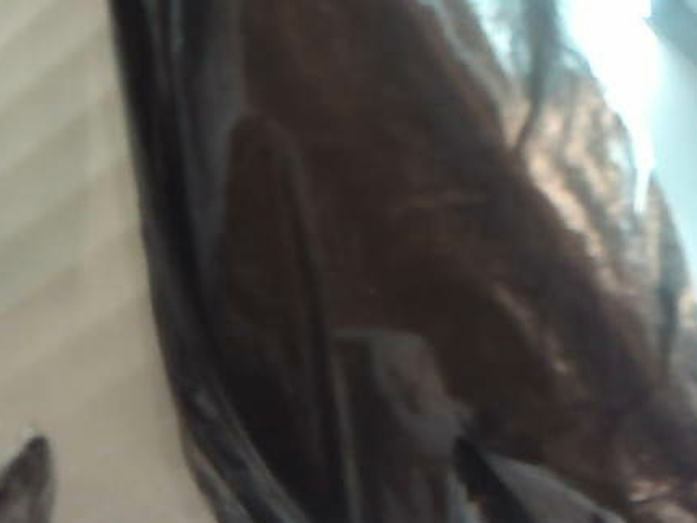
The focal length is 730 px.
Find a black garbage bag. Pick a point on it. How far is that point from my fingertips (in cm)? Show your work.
Where the fingertips would meet: at (246, 465), depth ≈ 9.5 cm
Black garbage bag: at (428, 321), depth ≈ 9.1 cm
Forward = object depth − fingertip depth = 9.1 − 9.5 = -0.4 cm
Right of the fingertips ≈ 2.3 cm
Down from the fingertips ≈ -1.9 cm
Total distance = √(forward² + right² + down²) = √((-0.4)² + 2.3² + (-1.9)²) = 3.0 cm
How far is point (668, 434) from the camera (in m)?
0.096
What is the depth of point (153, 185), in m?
0.100
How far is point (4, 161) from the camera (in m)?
0.122
